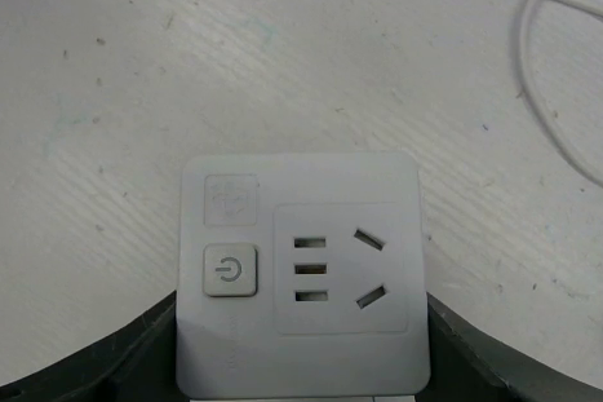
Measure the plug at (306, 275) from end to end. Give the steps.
Actual size ≈ 5.6 cm
Opposite edges: (178, 278), (423, 274)
Apparent size = √((423 - 178)² + (278 - 274)²) = 245 px
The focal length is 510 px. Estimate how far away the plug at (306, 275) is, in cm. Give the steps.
Depth = focal length · actual size / apparent size = 510 · 5.6 / 245 = 11.7 cm
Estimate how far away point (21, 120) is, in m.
0.208
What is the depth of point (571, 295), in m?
0.201
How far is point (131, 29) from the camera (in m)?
0.204
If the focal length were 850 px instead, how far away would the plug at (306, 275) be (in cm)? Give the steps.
Depth = focal length · actual size / apparent size = 850 · 5.6 / 245 = 19.4 cm
